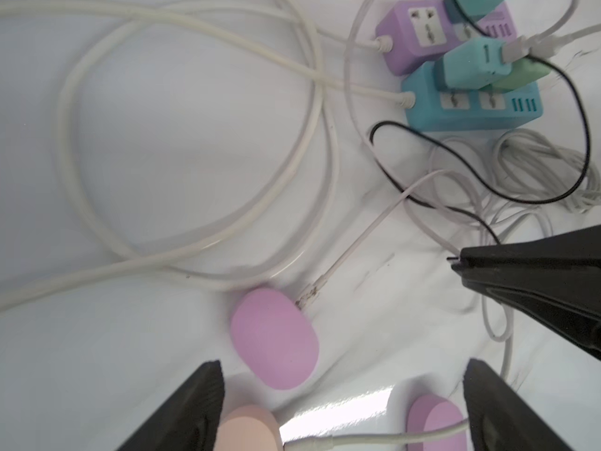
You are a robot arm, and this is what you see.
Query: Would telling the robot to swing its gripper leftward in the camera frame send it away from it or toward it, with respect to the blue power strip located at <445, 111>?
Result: Away from it.
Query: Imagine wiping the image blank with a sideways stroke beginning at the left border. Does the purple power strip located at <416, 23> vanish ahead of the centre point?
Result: No.
